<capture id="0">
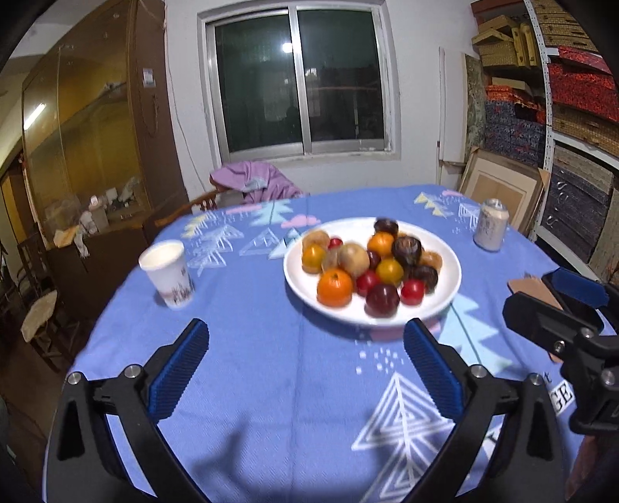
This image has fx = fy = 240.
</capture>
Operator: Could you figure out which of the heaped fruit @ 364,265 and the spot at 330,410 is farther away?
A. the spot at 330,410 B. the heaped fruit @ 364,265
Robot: B
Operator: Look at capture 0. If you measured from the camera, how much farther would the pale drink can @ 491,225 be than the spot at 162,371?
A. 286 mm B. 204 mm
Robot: A
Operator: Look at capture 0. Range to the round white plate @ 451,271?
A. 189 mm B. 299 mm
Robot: B
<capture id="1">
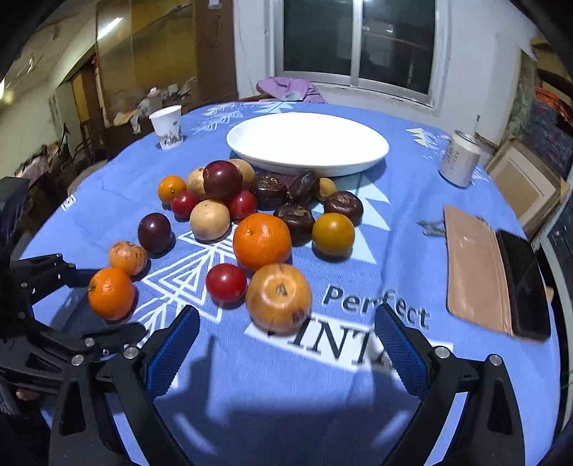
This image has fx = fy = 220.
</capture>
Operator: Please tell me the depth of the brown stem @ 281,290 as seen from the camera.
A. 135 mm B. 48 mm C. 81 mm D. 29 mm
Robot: A
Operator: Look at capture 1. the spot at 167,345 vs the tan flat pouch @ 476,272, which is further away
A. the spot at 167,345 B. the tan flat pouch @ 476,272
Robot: B
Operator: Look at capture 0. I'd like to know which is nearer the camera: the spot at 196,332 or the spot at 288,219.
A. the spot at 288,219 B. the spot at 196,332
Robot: B
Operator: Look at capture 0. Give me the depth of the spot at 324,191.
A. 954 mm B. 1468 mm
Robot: B
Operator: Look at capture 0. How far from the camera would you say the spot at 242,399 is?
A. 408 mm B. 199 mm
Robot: B
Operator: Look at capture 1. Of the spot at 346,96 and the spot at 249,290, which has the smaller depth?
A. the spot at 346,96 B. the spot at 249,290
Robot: B
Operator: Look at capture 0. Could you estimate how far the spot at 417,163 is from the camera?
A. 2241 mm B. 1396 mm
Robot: B
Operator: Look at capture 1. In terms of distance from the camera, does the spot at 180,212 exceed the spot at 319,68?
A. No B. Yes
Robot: A
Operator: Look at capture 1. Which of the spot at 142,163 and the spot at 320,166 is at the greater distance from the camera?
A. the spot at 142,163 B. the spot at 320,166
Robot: A
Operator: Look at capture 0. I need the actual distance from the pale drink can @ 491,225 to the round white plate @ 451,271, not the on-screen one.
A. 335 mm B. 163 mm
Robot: B
